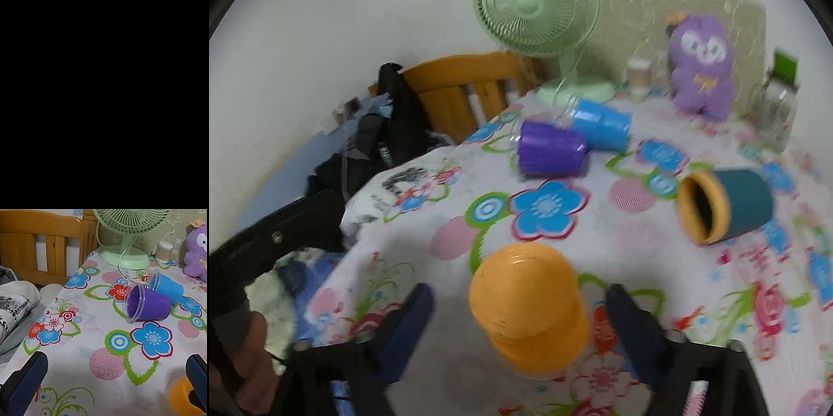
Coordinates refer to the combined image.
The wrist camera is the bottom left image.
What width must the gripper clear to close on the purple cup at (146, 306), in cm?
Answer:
Probably around 6.3 cm.
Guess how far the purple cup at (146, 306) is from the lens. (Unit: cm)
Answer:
It's 29.8 cm away.
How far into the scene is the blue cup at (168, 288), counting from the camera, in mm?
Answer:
Its depth is about 356 mm.
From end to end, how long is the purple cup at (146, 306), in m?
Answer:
0.098 m, roughly.
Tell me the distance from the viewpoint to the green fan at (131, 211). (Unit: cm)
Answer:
The depth is 36.3 cm.
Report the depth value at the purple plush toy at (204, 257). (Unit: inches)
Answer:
19.8 in from the camera.
